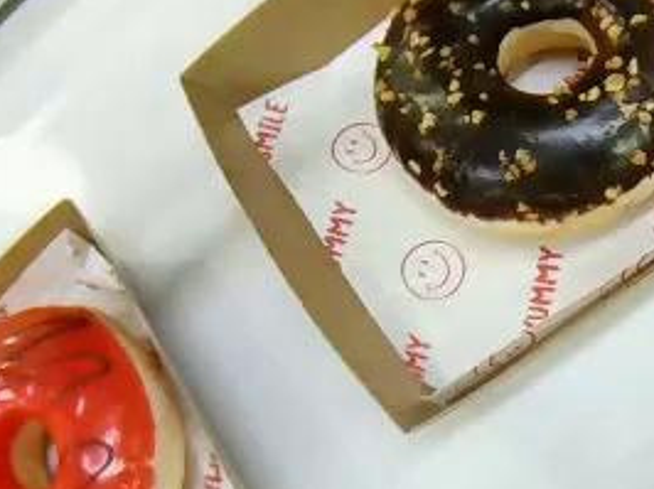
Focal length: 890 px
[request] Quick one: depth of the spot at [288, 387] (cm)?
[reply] I'd estimate 25.9 cm.
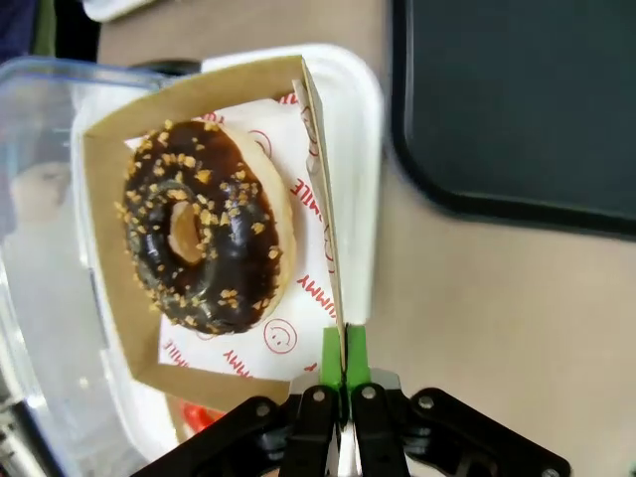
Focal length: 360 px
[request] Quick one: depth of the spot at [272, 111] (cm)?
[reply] I'd estimate 13.8 cm.
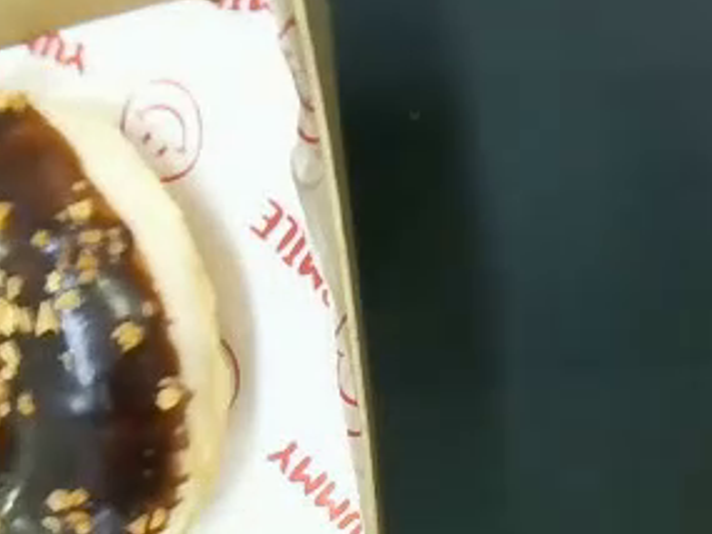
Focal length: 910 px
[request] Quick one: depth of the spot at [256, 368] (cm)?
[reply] I'd estimate 14.5 cm.
